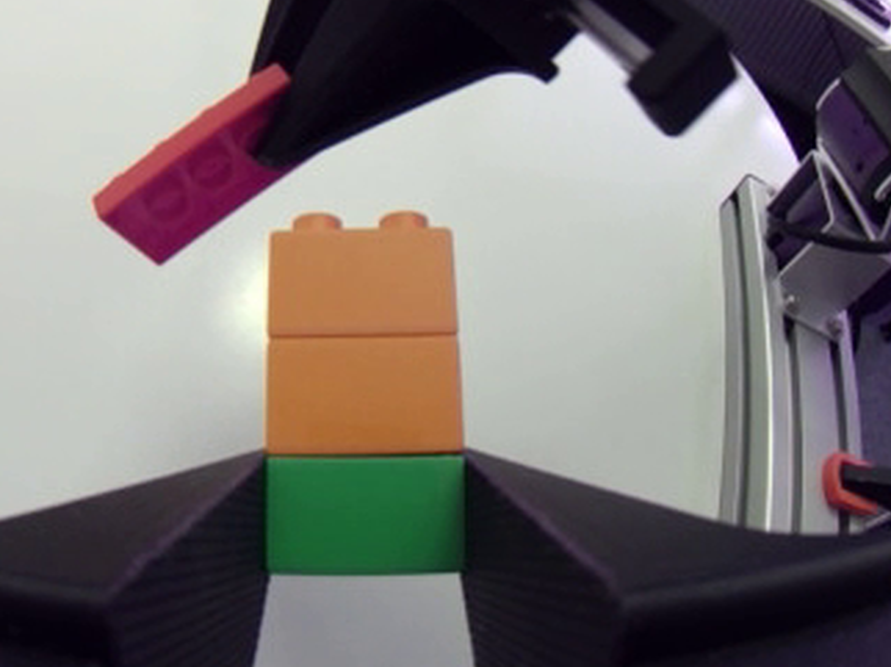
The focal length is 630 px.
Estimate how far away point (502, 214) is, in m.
0.347
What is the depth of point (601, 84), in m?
0.448
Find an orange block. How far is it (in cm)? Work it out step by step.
Location: (363, 388)
Edge pixels: (267, 394), (460, 394)
Size in the image = 460 - 267 = 193 px
Real size ≈ 3.2 cm
Depth = focal length × real size / size in the image = 630 × 3.2 / 193 = 10.4 cm
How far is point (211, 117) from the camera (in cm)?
16.0
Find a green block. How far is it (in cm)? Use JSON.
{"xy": [363, 510], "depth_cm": 9.7}
